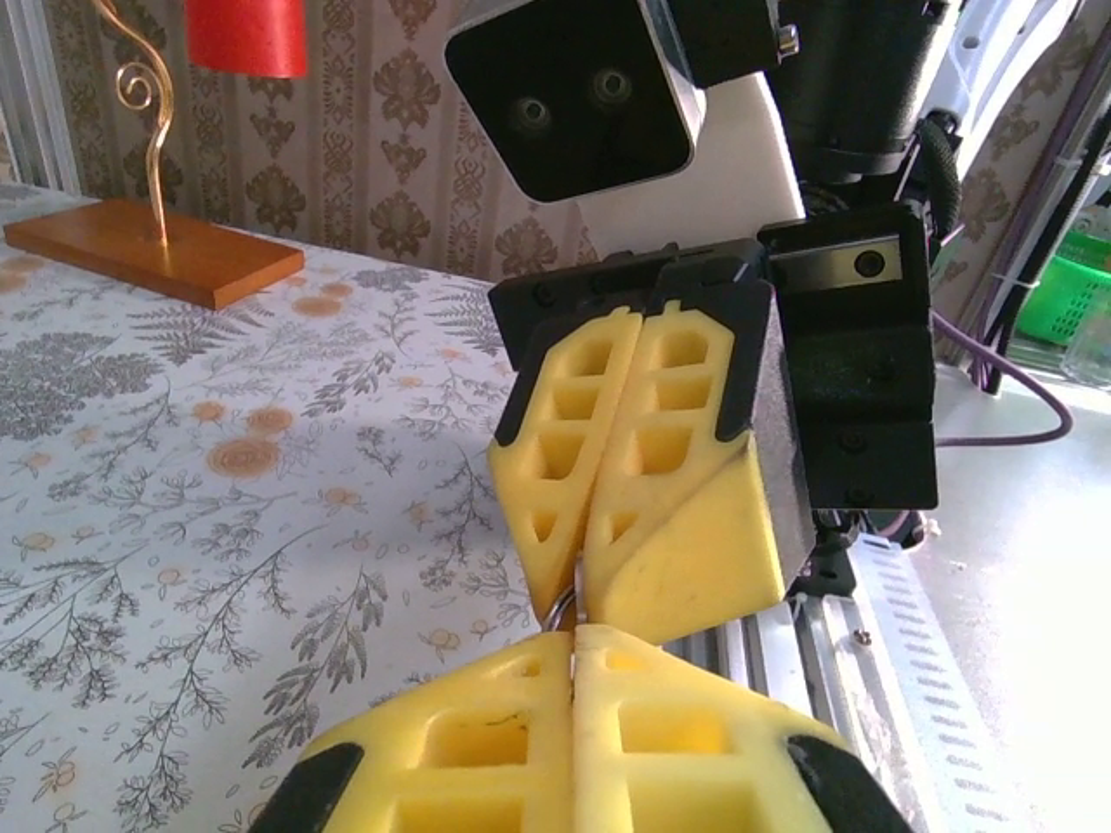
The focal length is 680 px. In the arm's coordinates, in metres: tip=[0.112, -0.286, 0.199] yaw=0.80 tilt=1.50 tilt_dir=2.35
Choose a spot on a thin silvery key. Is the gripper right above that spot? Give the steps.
Thin silvery key: pixel (565, 606)
Where the gripper would land: below the picture
Error right in the picture ≈ -0.001 m
Error up in the picture ≈ 0.013 m
Picture right, in the arm's axes = (cos(yaw), sin(yaw)) = (cos(0.80), sin(0.80)) = (0.697, 0.717)
Picture up, in the arm's axes = (-sin(yaw), cos(yaw)) = (-0.717, 0.697)
Move = error right × picture right + error up × picture up = -0.001 × (0.697, 0.717) + 0.013 × (-0.717, 0.697) = (-0.010, 0.008) m
Target = tip + move = (0.112, -0.286) + (-0.010, 0.008) = (0.102, -0.278) m
Length of the move = √((-0.010)² + 0.008²) = 0.013 m
Lined up (within 0.02 m)? 0.013 < 0.02, so yes
